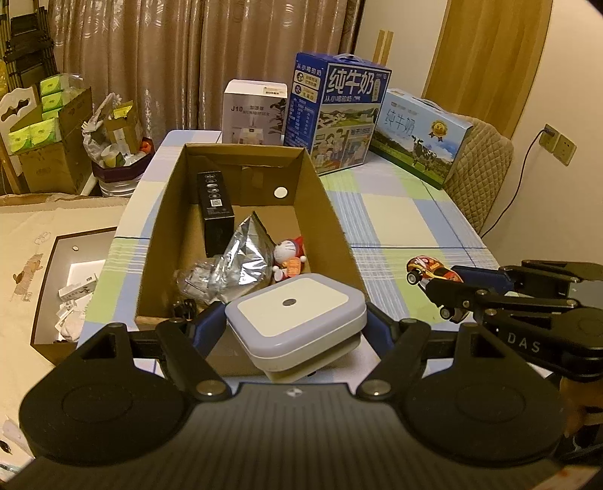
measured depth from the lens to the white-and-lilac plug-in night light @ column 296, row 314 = 0.122 metres
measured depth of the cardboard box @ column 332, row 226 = 0.352 metres
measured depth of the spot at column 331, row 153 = 0.636 metres
